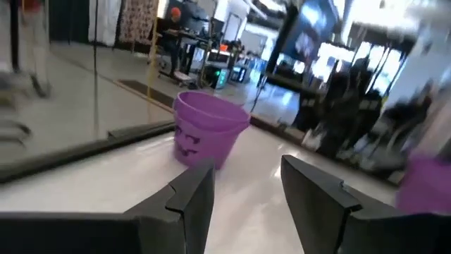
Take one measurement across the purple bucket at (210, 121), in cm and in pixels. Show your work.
True size ≈ 13.3 cm
Opposite edges: (174, 101), (243, 125)
Size in pixels = sqrt((243 - 174)^2 + (125 - 101)^2) = 73 px
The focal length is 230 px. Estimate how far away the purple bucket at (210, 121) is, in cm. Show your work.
Depth = focal length * true size / size in pixels = 230 * 13.3 / 73 = 41.9 cm
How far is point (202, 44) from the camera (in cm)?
441.8
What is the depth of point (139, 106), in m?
2.91
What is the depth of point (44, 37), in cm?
360.0
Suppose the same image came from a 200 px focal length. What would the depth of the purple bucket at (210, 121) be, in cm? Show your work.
Depth = focal length * true size / size in pixels = 200 * 13.3 / 73 = 36.4 cm
